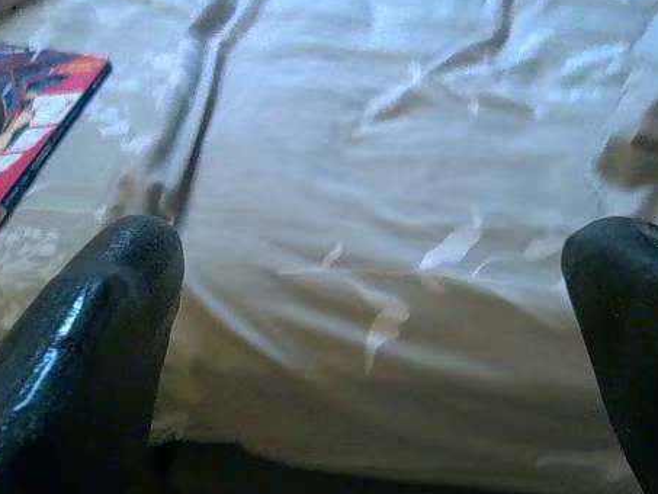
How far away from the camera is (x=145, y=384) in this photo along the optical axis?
84 millimetres

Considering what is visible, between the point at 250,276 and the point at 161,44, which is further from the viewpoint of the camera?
the point at 161,44

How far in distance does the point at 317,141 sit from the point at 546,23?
1.002ft

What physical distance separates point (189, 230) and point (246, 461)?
20.3 cm

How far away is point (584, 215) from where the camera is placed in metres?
0.441

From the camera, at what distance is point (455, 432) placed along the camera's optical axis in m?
0.439

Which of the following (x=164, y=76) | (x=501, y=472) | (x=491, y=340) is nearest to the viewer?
(x=491, y=340)

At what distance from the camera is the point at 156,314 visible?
0.292ft

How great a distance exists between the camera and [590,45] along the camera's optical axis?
0.592m

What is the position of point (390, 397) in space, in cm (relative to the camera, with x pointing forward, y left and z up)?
(41.8, -4.3, -10.4)

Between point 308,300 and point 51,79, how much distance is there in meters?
0.350

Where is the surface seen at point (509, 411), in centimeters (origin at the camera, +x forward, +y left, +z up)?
(42.1, -12.7, -11.5)

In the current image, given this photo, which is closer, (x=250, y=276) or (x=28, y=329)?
(x=28, y=329)

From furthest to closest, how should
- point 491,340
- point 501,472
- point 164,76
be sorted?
point 164,76
point 501,472
point 491,340

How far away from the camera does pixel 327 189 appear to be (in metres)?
0.474

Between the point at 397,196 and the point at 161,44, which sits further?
the point at 161,44

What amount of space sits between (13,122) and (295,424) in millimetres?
358

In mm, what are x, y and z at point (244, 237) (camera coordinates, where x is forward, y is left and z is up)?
(445, 62, 7)

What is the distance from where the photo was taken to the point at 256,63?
584mm

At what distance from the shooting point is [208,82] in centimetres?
56.3

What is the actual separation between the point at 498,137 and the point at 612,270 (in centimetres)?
44.4

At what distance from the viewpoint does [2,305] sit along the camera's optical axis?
16.72 inches

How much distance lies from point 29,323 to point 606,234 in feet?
0.269
